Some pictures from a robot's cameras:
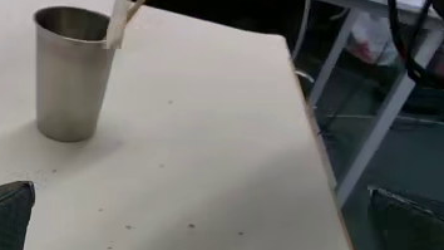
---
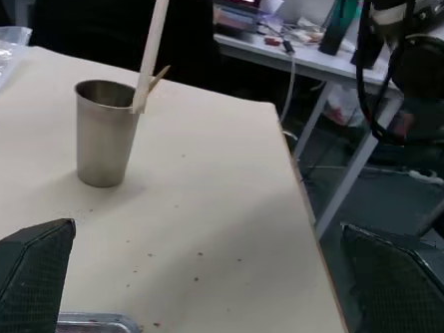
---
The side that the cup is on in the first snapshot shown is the left.
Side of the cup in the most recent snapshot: left.
